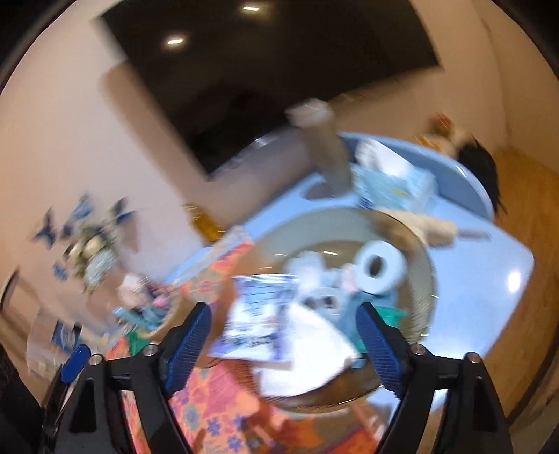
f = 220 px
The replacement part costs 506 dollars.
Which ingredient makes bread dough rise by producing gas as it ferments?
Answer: Yeast
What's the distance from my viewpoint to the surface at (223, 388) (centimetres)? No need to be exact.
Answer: 26
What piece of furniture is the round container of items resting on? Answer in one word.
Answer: Table
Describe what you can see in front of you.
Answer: A round, see-through container holding a white ring-shaped item, a blue and white packet and other small things sits on a table, partly over a colourful floral cloth. Behind it are a tall cylindrical container, a light blue packet and a large dark screen on the wall. Your two dark gripper fingers show at the bottom, and a wooden floor is visible on the right.
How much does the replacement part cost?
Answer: 506 dollars
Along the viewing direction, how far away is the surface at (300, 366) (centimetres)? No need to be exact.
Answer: 19
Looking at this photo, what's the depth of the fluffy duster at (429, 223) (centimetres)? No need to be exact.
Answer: 25
